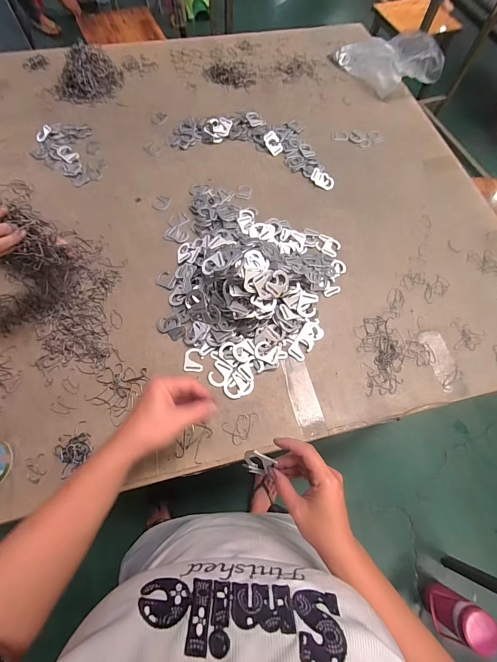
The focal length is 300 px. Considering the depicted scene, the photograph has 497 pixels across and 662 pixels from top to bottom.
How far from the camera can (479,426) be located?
1.275 m

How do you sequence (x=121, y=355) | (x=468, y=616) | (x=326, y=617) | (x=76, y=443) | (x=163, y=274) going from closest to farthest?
(x=326, y=617) → (x=76, y=443) → (x=121, y=355) → (x=163, y=274) → (x=468, y=616)

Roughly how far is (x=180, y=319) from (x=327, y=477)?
0.372 metres

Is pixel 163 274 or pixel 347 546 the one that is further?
pixel 163 274

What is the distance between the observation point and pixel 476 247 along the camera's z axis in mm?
676

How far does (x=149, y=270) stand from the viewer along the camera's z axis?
2.030ft

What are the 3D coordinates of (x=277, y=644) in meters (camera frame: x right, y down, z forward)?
(0.020, 0.222, 0.214)

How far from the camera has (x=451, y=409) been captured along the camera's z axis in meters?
1.285

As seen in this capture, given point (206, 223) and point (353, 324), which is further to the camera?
point (206, 223)

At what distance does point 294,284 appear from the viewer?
570 millimetres

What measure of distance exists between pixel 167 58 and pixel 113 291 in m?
0.783

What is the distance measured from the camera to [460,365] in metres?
0.567

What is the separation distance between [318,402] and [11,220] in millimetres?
537

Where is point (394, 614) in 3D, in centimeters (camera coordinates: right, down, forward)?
(14.6, 28.4, 30.3)

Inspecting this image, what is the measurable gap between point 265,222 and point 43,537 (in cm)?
63.3

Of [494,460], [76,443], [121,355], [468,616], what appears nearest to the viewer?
[76,443]

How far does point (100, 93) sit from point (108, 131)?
0.509ft

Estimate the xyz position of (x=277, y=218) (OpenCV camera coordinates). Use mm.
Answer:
(67, -259, 694)

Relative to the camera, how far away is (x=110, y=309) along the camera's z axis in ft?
1.916

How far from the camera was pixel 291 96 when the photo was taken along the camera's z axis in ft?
2.816

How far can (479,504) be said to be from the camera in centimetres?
118.8

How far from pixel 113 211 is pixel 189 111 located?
377 millimetres
